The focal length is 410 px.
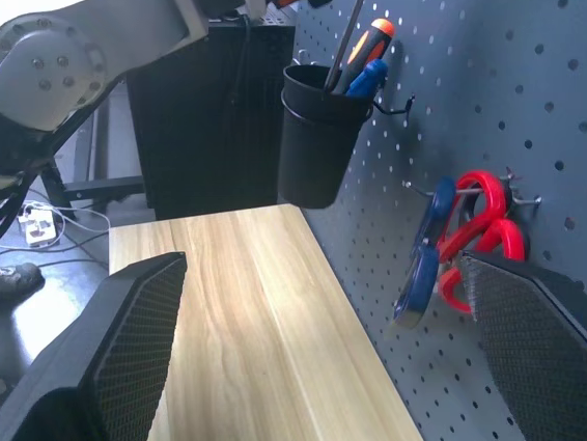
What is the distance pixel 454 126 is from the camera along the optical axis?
304 millimetres

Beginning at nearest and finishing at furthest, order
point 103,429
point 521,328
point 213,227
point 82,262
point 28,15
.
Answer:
1. point 103,429
2. point 521,328
3. point 28,15
4. point 213,227
5. point 82,262

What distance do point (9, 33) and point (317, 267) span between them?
0.44 metres

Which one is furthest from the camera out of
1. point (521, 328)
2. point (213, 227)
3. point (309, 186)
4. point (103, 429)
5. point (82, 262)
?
point (82, 262)

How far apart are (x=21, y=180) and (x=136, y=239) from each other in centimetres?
32.2

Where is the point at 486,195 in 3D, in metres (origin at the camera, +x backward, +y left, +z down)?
(-0.259, -0.121, -0.016)

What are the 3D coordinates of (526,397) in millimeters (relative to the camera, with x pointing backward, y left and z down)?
(-80, -45, 34)

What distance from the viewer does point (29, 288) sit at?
1207mm

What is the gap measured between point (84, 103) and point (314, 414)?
1.131 ft

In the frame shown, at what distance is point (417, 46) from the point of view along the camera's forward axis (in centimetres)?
33.2

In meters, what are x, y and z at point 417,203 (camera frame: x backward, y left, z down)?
(-0.357, -0.107, -0.014)

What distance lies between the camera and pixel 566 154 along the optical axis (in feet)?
0.74

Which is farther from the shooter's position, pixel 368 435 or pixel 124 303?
pixel 368 435

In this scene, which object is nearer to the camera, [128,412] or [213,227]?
[128,412]

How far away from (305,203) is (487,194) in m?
0.18

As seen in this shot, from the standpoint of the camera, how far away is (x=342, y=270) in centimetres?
53.5

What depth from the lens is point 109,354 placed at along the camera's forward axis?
0.06 m

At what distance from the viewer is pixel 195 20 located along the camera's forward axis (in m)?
0.21

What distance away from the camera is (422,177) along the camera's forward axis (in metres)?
0.35

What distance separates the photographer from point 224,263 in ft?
1.81

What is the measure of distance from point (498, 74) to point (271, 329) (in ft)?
1.13

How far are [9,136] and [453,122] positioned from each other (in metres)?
0.29

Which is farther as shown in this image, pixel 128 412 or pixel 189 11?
pixel 189 11
